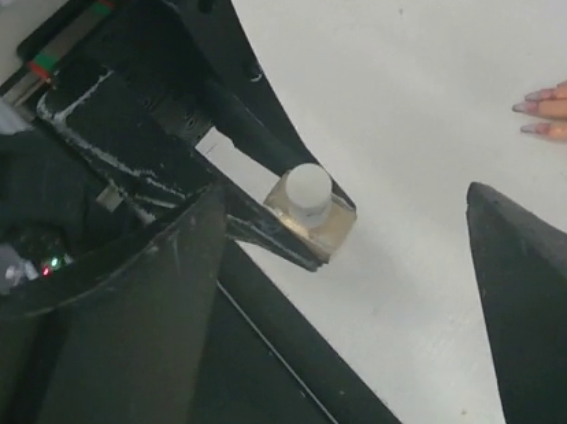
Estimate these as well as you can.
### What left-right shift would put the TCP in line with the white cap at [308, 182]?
left: 0.013 m

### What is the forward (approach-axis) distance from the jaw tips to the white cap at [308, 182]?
0.019 m

